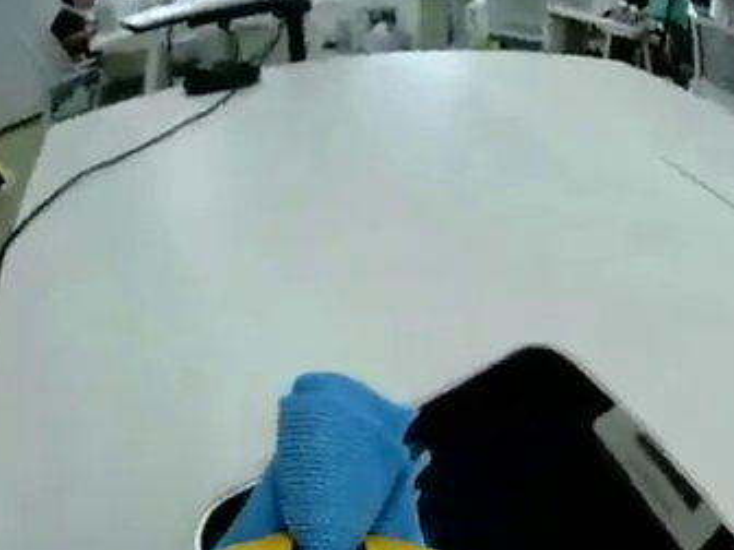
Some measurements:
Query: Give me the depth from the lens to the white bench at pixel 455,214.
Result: 27.1 cm
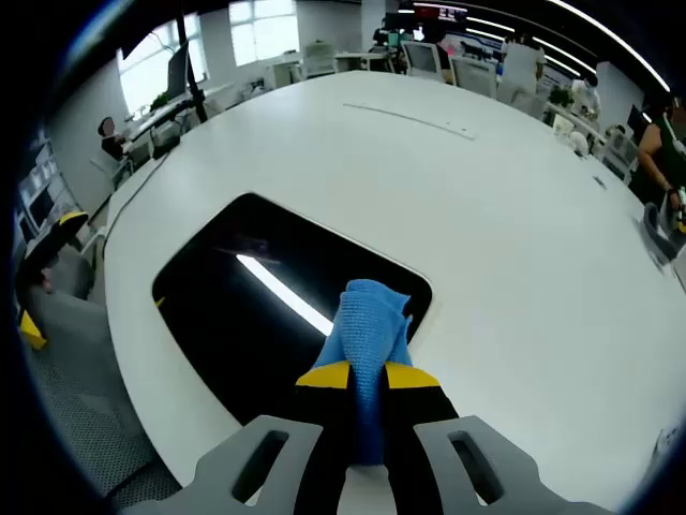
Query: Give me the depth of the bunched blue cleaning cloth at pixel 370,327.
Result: 10.9 cm
